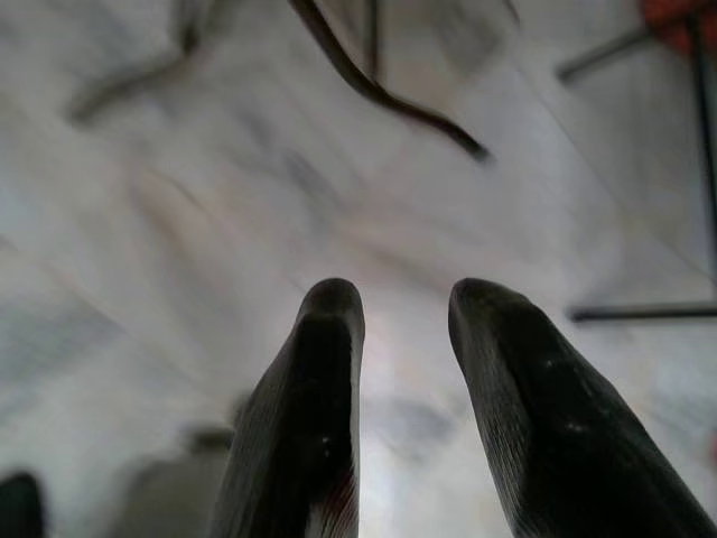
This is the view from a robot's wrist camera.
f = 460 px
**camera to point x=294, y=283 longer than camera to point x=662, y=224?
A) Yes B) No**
B

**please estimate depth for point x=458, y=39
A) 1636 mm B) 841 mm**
B

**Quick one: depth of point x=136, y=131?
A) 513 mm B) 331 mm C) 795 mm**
C

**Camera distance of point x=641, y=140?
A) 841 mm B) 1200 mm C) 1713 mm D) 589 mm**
A

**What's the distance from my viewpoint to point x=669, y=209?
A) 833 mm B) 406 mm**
A

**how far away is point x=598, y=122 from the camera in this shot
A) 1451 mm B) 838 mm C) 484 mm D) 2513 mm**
B

